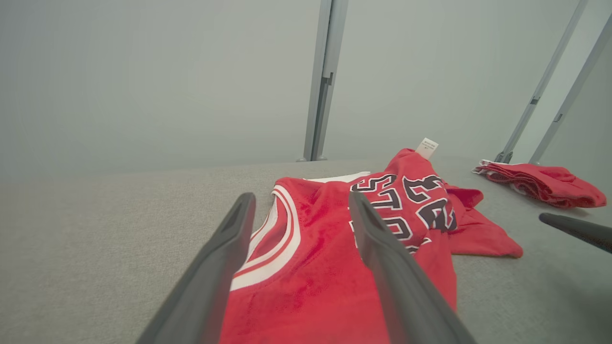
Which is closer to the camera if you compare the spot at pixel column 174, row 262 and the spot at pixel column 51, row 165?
the spot at pixel column 174, row 262
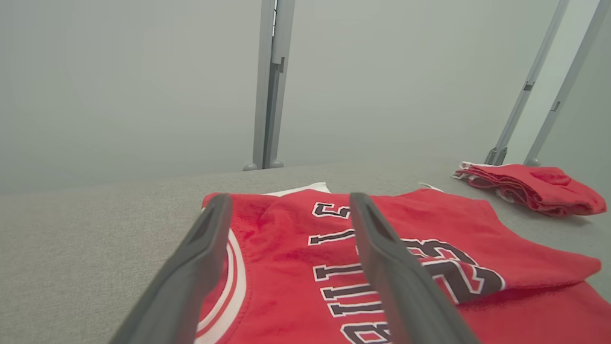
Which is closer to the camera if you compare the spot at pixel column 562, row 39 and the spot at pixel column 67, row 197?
the spot at pixel column 67, row 197
